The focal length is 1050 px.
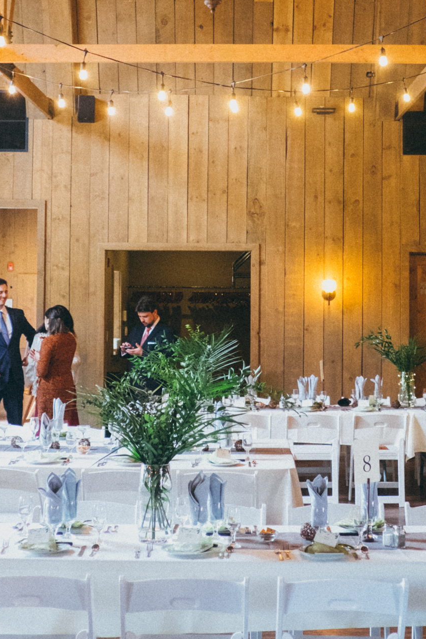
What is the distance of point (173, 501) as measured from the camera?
4.87 m

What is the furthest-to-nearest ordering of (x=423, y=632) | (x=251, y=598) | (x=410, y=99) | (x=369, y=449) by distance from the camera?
(x=410, y=99)
(x=369, y=449)
(x=423, y=632)
(x=251, y=598)

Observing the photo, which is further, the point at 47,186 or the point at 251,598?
the point at 47,186

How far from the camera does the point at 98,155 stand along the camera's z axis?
1217 centimetres

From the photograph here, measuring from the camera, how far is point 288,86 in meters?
12.0

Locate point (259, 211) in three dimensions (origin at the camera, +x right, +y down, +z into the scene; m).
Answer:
(0.54, -1.26, 12.13)

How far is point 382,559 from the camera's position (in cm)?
427

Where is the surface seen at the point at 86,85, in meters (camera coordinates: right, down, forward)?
(-1.46, -2.71, 11.98)

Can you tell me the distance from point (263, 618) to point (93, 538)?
84 centimetres

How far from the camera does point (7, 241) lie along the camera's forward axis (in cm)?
1580

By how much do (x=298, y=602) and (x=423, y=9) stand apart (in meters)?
9.45

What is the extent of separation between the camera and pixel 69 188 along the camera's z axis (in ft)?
40.0

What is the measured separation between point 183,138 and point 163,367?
7050mm

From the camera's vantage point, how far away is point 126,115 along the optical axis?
39.8ft

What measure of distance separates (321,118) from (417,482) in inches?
175

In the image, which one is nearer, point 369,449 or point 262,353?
point 369,449

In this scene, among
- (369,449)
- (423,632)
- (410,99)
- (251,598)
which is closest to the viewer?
(251,598)

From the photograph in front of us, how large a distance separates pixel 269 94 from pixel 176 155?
4.27 feet

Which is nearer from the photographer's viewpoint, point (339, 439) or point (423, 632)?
point (423, 632)

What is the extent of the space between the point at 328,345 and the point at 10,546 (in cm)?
811

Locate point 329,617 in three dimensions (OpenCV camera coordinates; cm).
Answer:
(45, 113, 411)

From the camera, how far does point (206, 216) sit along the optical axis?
478 inches

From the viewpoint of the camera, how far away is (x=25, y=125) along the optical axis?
1211cm
